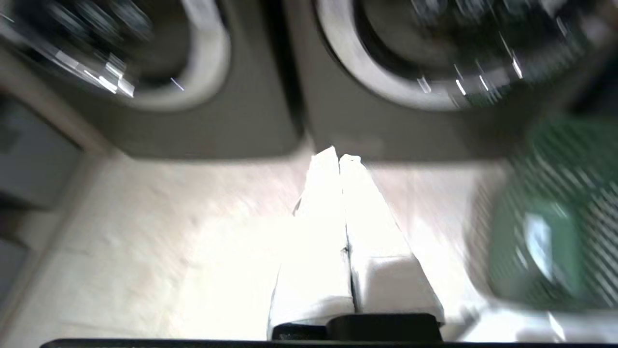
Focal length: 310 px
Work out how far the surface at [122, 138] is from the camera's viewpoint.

109.0 centimeters

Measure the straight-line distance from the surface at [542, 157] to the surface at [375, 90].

45.9 centimeters

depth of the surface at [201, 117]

92.9 centimeters

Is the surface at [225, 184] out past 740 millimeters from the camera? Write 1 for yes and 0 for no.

1

